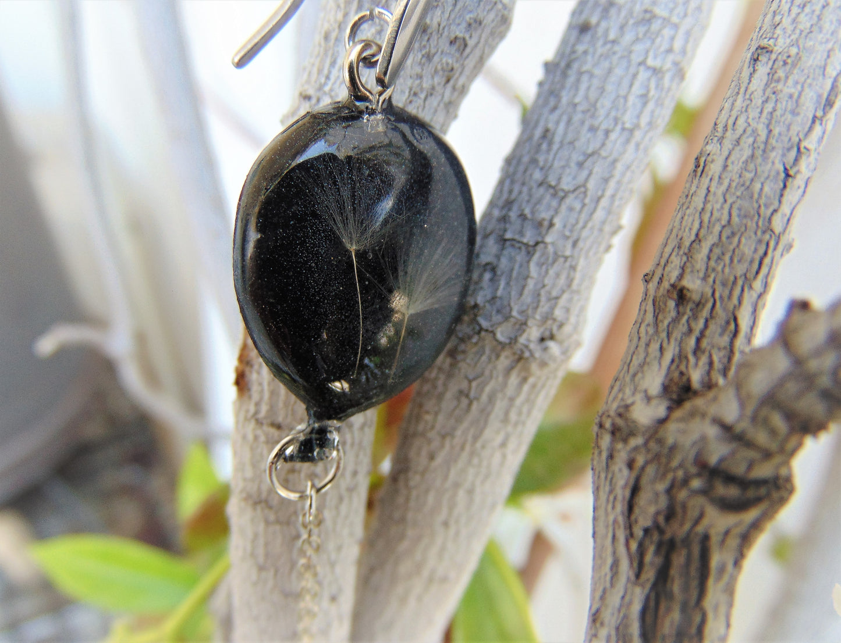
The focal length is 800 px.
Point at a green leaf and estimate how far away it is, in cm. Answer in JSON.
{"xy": [115, 572], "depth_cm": 12.7}
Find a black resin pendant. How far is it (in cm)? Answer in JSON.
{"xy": [352, 254], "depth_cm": 6.2}
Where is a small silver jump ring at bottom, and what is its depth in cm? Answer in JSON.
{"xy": [315, 486], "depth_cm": 7.4}
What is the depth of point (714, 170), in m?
0.059
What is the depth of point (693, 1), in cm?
7.0
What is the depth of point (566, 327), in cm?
7.0
